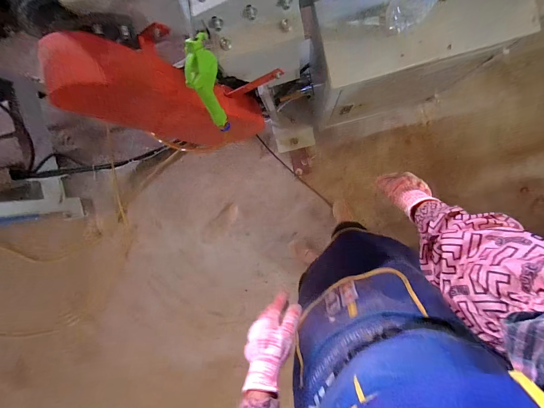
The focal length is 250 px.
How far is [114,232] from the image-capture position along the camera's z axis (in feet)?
4.249

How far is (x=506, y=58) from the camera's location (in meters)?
1.001

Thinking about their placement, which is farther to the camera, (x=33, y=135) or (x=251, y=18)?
(x=33, y=135)

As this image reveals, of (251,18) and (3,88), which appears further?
(3,88)

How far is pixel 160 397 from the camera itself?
133.6cm

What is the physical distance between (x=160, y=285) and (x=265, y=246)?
0.595m

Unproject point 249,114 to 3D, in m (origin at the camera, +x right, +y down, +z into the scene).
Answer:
(-0.066, -0.264, 0.749)

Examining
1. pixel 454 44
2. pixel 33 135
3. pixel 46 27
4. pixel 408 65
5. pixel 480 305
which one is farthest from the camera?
pixel 33 135

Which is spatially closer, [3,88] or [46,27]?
[46,27]

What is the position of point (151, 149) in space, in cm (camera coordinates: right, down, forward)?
(-60.0, -27.1, 126.5)

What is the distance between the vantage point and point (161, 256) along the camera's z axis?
130.9cm

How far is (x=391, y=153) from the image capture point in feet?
3.783

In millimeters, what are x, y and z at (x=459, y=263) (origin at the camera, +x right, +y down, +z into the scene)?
(232, 74, 316)

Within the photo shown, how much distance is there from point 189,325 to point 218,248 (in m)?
0.450

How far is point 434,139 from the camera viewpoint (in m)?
1.116

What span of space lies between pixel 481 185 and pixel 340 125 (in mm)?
684

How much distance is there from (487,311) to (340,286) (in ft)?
0.941

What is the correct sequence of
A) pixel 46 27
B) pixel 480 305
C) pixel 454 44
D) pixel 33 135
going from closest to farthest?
pixel 480 305 < pixel 46 27 < pixel 454 44 < pixel 33 135

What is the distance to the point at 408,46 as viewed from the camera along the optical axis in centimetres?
51.7

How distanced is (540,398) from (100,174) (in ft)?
4.986

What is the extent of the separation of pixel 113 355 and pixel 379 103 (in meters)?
1.795

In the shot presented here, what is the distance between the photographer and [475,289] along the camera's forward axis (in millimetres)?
273

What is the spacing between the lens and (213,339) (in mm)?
1315
